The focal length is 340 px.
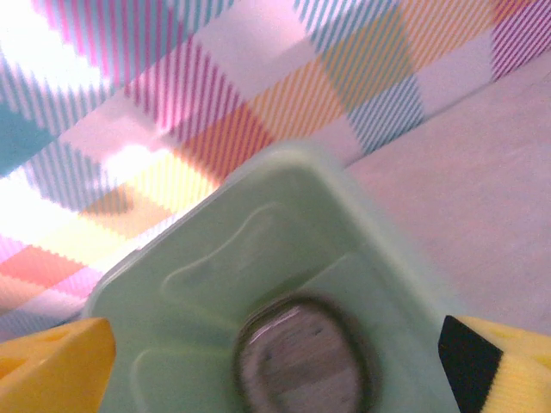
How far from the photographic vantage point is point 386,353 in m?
0.336

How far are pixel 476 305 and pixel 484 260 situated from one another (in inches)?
1.84

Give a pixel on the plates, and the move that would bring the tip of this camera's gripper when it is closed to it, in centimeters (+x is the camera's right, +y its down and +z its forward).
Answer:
(306,361), offset (3.4, 12.4, 25.4)

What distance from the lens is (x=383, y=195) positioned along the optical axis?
0.419 m

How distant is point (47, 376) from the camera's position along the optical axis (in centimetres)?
6.8

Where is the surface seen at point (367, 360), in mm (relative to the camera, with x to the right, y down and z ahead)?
(89, 141, 312)

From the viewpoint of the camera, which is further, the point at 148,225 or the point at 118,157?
the point at 148,225

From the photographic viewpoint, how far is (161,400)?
290 millimetres

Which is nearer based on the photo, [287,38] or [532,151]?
[287,38]

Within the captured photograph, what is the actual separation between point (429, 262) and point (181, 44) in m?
0.327

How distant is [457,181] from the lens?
0.383m

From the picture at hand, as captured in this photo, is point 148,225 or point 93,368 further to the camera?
point 148,225

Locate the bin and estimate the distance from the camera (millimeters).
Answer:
(223, 249), 320 millimeters

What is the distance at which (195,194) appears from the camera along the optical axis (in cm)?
45.4

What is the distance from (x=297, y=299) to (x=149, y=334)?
152mm

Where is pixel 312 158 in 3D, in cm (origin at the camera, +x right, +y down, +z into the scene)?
(3.0, -3.5, 24.4)

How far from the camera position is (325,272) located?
1.319 ft

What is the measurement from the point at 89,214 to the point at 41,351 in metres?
0.411

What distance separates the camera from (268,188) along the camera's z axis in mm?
281
